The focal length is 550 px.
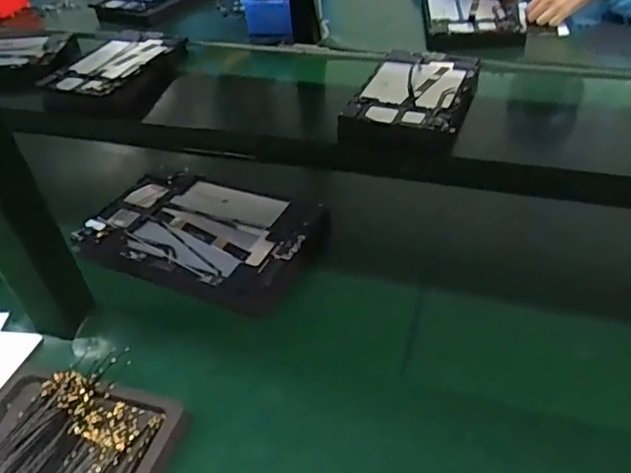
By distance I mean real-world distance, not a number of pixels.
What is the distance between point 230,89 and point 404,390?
1317mm

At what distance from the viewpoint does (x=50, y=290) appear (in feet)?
1.534

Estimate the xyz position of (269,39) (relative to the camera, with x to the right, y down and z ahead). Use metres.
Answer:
(-0.086, -0.370, 1.036)

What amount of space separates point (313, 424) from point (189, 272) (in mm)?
199

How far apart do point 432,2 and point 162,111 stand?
3.647ft

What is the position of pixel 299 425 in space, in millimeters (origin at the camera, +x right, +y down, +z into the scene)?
(-12, 148, 431)

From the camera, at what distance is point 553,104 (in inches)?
49.10

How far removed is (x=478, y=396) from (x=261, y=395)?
175mm

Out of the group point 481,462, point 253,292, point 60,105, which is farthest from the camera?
point 60,105

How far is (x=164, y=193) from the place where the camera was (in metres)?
0.647

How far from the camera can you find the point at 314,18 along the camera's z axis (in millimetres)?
958

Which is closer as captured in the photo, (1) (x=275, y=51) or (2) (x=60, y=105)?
(2) (x=60, y=105)

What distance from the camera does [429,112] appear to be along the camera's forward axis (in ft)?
2.479

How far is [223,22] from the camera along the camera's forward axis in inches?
45.76

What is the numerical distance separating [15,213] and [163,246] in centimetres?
17.4

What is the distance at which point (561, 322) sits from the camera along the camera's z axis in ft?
1.685

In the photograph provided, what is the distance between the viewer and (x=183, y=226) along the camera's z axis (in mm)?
601

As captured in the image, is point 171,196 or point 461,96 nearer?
point 171,196

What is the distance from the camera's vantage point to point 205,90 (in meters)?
1.656

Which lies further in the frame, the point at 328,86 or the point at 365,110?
the point at 328,86

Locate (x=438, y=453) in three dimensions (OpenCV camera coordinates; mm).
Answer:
(90, 160, 404)

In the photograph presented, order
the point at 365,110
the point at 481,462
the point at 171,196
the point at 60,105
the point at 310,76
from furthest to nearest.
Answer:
the point at 310,76, the point at 60,105, the point at 365,110, the point at 171,196, the point at 481,462

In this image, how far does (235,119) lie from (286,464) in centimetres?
134.6
